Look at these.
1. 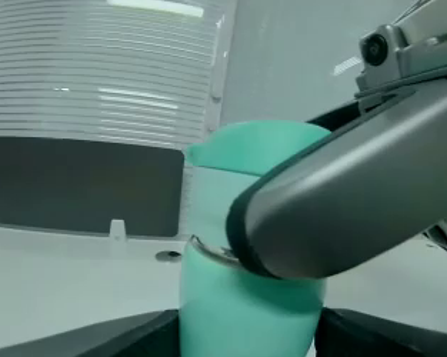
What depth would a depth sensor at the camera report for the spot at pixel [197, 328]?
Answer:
6.6 cm.
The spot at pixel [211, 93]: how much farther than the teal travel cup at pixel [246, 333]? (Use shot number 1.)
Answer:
56.9 cm.
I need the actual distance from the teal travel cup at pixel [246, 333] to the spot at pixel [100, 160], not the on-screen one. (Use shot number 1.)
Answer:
59.1 cm.
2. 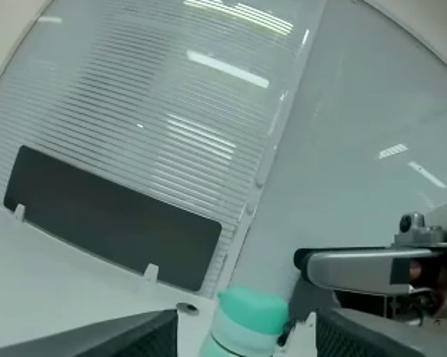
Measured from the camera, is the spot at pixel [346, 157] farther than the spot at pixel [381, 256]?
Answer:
Yes.
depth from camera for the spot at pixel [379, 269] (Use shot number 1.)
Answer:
49.3 cm.
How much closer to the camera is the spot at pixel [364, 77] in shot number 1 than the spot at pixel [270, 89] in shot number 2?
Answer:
68.4 cm.
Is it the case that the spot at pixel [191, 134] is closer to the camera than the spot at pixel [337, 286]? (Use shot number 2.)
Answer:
No.
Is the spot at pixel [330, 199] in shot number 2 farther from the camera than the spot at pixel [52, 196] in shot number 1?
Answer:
Yes.
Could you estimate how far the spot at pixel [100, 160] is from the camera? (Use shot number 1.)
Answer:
53.9 cm.
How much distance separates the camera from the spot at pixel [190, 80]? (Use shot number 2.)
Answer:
78.3 cm.
